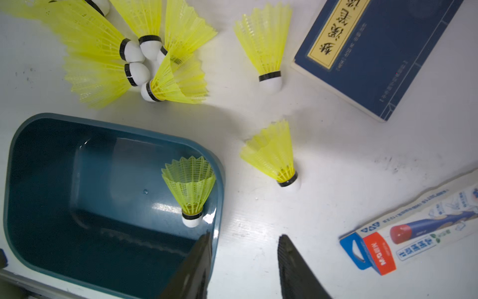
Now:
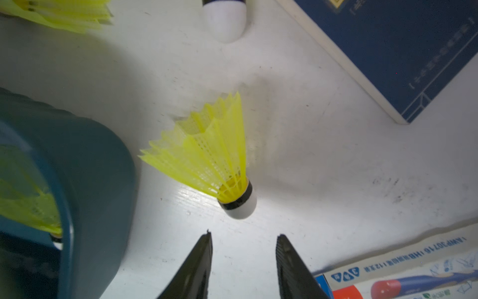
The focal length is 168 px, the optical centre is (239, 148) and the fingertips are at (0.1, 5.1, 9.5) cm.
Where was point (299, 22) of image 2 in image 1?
[310, 78]
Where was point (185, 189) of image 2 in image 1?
[254, 182]
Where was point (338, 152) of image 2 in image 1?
[347, 145]
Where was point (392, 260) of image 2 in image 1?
[401, 212]
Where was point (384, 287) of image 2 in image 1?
[399, 231]
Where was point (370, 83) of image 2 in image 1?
[356, 102]
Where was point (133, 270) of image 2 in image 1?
[221, 246]
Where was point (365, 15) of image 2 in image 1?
[346, 69]
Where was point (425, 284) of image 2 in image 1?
[428, 226]
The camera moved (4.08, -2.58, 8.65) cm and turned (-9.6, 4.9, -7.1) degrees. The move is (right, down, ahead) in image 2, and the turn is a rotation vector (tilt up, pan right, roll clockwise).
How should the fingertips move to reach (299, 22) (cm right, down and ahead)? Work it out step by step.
In image 1: (310, 78)
Lens distortion: small
Without the rotation = (310, 78) rotated by (9.6, -4.9, 7.1) degrees = (309, 55)
Shift in y = 55 - 22 = 33 px
Pixels from centre = 55 - 148 = -93 px
Depth = (focal length * move down - pixels from centre * move ahead) / shift = (168 * (-2.58) - (-93) * 8.65) / 33 = (-433.44 - (-804.45)) / 33 = 371.01 / 33 = 11.2 cm
Right of the camera ~ 4.0 cm
Down from the camera ~ -7.9 cm
Offset = (right, down, depth) - fingertips = (4.0, -7.9, 11.2) - (0.1, 5.1, 9.5) = (3.9, -13.0, 1.7) cm
Between the fingers? no
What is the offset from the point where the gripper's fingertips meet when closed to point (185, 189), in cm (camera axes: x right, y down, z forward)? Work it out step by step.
In image 1: (254, 182)
Lens distortion: small
Without the rotation = (254, 182) rotated by (9.6, -4.9, 7.1) degrees = (237, 154)
Shift in x = 237 - 185 = 52 px
Pixels from centre = 237 - 239 = -2 px
Depth = (focal length * move right - pixels from centre * move ahead) / shift = (168 * 4.08 - (-2) * 8.65) / 52 = (685.44 - (-17.3)) / 52 = 702.74 / 52 = 13.5 cm
Right of the camera ~ -4.3 cm
Down from the camera ~ 3.1 cm
Offset = (right, down, depth) - fingertips = (-4.3, 3.1, 13.5) - (0.1, 5.1, 9.5) = (-4.4, -2.0, 4.0) cm
Between the fingers? no
